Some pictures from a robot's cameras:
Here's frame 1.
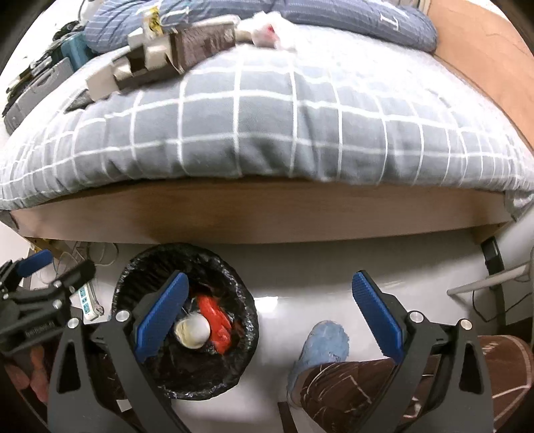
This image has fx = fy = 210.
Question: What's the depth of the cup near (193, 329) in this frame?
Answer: The camera depth at the cup near (193, 329) is 38.1 cm.

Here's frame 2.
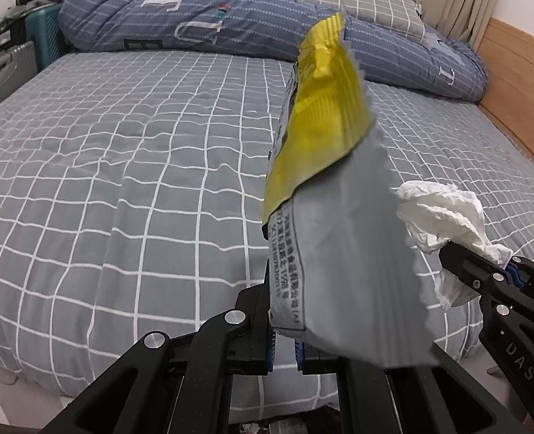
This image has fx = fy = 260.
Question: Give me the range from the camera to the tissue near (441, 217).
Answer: The tissue near (441, 217) is at a depth of 12.9 cm.

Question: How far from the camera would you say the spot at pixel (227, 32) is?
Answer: In camera coordinates, the spot at pixel (227, 32) has a depth of 64.0 cm.

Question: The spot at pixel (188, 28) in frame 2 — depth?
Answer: Relative to the camera, the spot at pixel (188, 28) in frame 2 sits at a depth of 62.5 cm.

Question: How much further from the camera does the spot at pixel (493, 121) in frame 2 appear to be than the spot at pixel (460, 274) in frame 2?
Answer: The depth gap between the spot at pixel (460, 274) in frame 2 and the farther spot at pixel (493, 121) in frame 2 is 77.9 cm.

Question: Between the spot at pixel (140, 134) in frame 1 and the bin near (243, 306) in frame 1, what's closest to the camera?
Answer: Looking at the spot at pixel (140, 134) in frame 1 and the bin near (243, 306) in frame 1, the camera sits closer to the spot at pixel (140, 134) in frame 1.

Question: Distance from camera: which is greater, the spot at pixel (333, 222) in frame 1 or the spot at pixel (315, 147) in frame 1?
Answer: Of the spot at pixel (333, 222) in frame 1 and the spot at pixel (315, 147) in frame 1, the one with the larger depth is the spot at pixel (333, 222) in frame 1.

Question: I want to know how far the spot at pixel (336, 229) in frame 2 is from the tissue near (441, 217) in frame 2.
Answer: The tissue near (441, 217) in frame 2 lies at a distance from the spot at pixel (336, 229) in frame 2 of about 10.8 cm.

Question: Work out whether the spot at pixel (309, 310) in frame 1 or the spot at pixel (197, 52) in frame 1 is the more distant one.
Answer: For the spot at pixel (309, 310) in frame 1 versus the spot at pixel (197, 52) in frame 1, the deeper object is the spot at pixel (309, 310) in frame 1.

